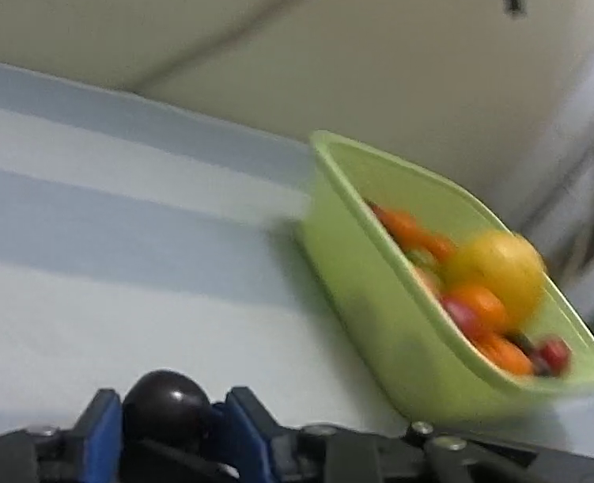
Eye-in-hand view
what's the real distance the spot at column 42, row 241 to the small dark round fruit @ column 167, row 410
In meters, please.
~0.107 m

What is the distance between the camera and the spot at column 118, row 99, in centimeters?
~35.8 cm

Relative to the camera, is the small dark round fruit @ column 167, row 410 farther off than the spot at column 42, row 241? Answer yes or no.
No

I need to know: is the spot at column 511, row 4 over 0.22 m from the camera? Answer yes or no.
Yes

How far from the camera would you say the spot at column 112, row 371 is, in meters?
~0.183 m

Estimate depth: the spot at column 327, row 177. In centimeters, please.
~29.3 cm

